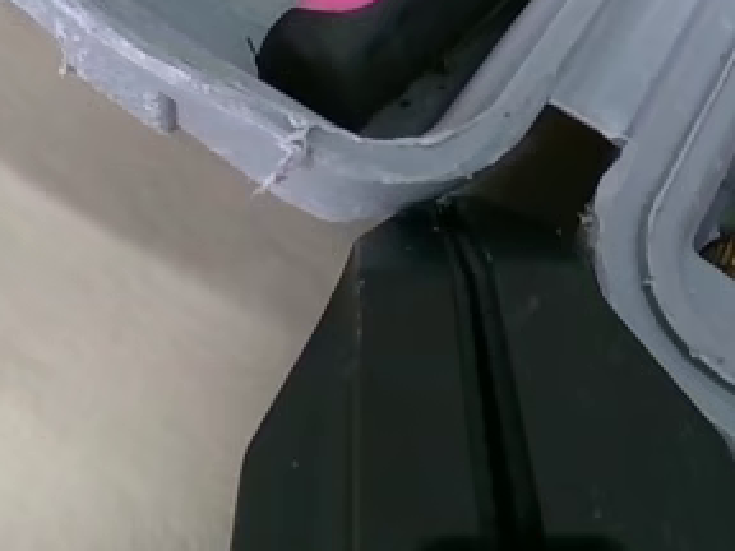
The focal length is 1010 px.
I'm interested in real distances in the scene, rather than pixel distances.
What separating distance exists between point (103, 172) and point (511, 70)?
0.042 m

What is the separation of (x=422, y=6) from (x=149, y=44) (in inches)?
1.00

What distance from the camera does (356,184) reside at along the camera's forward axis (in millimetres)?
83

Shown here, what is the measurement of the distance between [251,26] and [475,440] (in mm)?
52

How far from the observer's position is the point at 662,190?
0.087m

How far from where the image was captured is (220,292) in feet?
0.327

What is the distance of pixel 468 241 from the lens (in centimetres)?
8.6

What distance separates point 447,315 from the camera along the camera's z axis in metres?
0.078

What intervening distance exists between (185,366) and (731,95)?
0.058 metres

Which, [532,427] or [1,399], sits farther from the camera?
[1,399]

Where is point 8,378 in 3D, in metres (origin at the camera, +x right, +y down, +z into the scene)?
(-0.033, 0.009, 0.094)

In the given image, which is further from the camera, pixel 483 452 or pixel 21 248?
pixel 21 248

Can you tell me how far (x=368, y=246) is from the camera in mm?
87

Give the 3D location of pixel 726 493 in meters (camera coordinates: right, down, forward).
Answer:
(0.022, 0.013, 0.063)

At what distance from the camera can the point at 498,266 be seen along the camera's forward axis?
0.082 metres

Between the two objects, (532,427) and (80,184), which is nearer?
(532,427)

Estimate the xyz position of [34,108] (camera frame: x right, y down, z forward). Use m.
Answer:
(-0.034, -0.017, 0.101)

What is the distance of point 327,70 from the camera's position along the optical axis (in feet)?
0.287

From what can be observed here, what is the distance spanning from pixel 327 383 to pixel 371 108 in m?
0.029

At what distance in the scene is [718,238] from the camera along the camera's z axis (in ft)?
0.311
